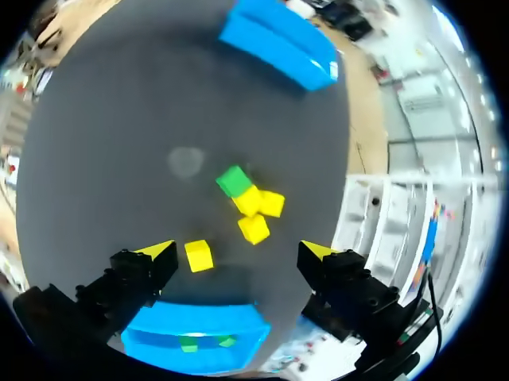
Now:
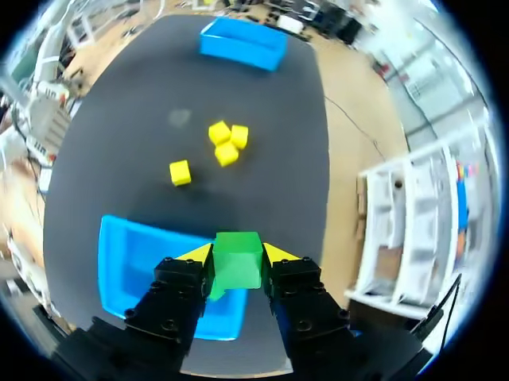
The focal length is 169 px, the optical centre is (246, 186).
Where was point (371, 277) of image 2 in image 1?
hidden
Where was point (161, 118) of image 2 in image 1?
[153, 158]
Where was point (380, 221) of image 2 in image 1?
[351, 228]
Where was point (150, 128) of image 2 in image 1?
[138, 175]
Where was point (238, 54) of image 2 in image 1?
[275, 56]
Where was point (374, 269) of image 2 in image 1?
hidden
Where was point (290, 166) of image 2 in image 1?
[309, 228]
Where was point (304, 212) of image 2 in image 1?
hidden
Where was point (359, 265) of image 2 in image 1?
hidden
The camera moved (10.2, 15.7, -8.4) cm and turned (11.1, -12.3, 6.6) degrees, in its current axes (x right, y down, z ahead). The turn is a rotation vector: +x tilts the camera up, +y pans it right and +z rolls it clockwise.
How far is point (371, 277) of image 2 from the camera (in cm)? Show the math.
Match in image 1: hidden, so can't triangulate
Estimated depth ≈ 82.9 cm
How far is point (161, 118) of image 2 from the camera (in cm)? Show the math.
Match in image 1: (153, 158)
Lens distortion: too large to triangulate
Estimated depth ≈ 29.9 cm
